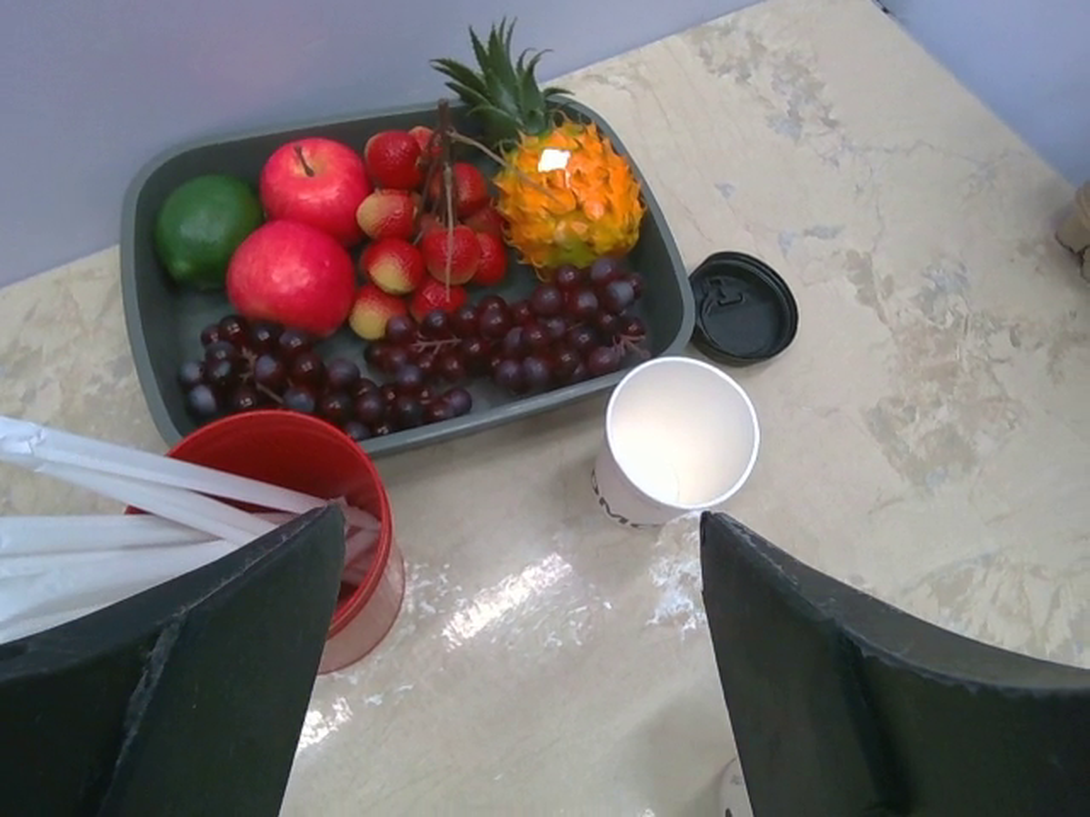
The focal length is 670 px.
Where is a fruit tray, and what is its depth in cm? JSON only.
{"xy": [167, 314], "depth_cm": 43.5}
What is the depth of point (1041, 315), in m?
0.587
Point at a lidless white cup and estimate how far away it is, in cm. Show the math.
Position in the image: (683, 433)
Edge pixels: (662, 522), (697, 361)
Span in pixels = sqrt((697 - 662)^2 + (522 - 361)^2) = 165 px
True span ≈ 9.5 cm
Distance from the camera = focal length * true span / span in pixels = 670 * 9.5 / 165 = 38.6 cm
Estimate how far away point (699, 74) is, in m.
0.645
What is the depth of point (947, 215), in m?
0.619
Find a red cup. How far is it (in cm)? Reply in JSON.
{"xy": [290, 450], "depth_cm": 31.9}
